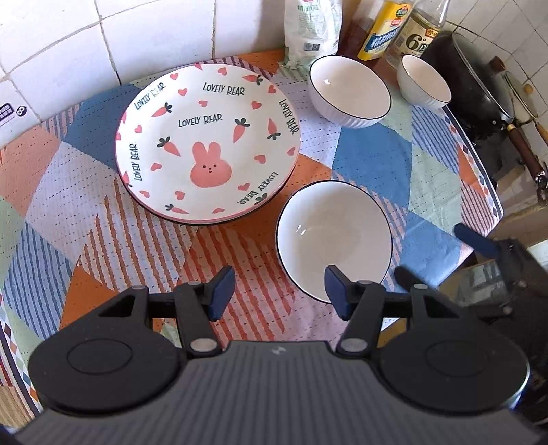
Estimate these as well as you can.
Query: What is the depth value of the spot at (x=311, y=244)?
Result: It's about 10.4 inches away.
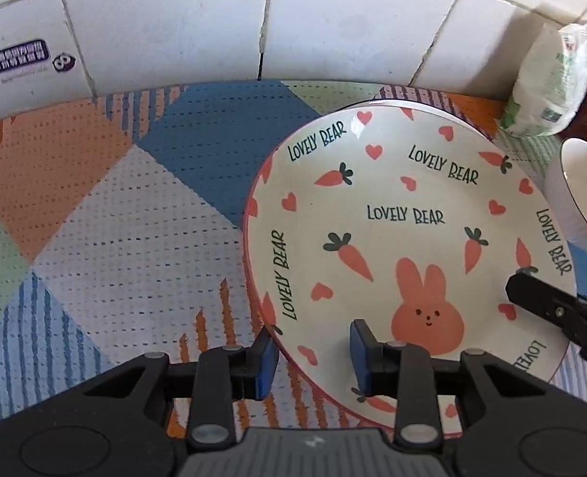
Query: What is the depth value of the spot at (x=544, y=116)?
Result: It's about 11.1 inches away.
